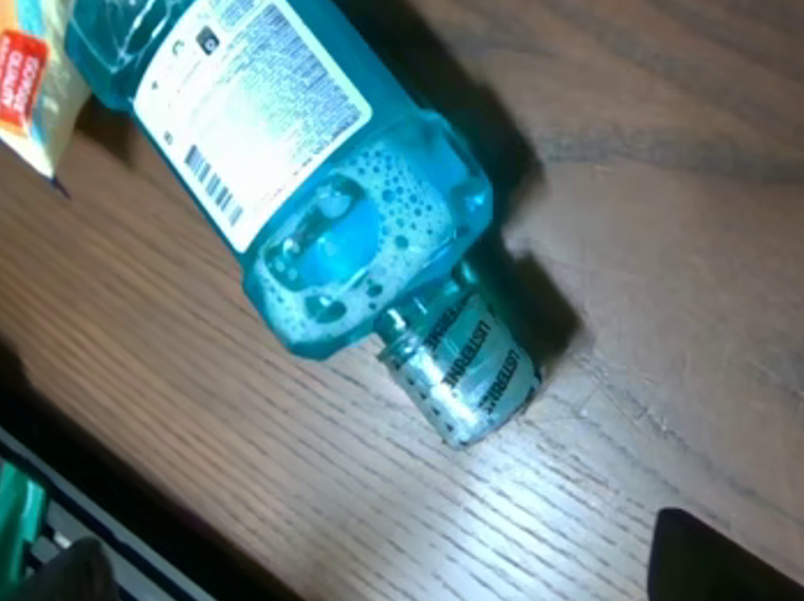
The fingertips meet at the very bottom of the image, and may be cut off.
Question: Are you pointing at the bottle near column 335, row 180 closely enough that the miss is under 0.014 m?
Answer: No.

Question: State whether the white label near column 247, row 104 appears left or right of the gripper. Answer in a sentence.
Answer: Aligning the TCP with the white label near column 247, row 104 requires a shift to the left.

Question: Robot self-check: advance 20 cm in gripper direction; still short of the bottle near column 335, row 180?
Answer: No.

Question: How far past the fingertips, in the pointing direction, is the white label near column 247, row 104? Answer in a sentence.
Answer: Only counting the approach direction, the white label near column 247, row 104 is forward of the fingertip plane by 5.0 in.

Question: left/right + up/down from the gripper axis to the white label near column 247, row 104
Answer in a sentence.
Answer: To line the gripper up with the white label near column 247, row 104 in its own frame, it should move 1.2 in left and 1.6 in up.

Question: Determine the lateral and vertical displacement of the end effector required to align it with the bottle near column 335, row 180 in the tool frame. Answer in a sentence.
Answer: In gripper coordinates, pointing the fingers straight at the bottle near column 335, row 180 calls for a shift of 0.3 in left and 1.0 in up.

